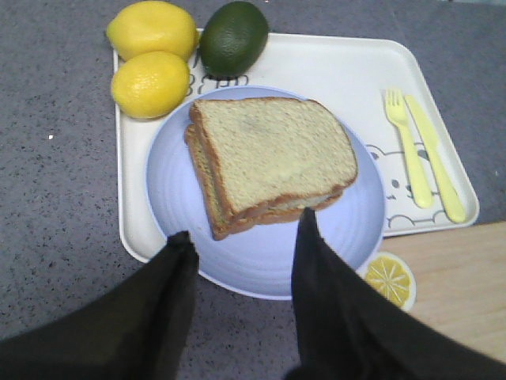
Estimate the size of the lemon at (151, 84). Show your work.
Real size ≈ 6.8 cm
Opposite edges: (111, 84), (188, 84)
Apparent size = 188 - 111 = 77 px
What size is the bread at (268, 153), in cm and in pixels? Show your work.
Real size ≈ 14.7 cm
Opposite edges: (196, 173), (345, 134)
Apparent size = √((345 - 196)² + (173 - 134)²) = 154 px
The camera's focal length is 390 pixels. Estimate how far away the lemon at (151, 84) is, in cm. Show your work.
Distance from the camera = focal length · real size / apparent size = 390 · 6.8 / 77 = 34.4 cm
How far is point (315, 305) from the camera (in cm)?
9.9
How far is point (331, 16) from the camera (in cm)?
53.6
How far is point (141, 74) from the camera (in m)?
0.35
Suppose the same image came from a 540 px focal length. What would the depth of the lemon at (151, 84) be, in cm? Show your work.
Distance from the camera = focal length · real size / apparent size = 540 · 6.8 / 77 = 47.7 cm
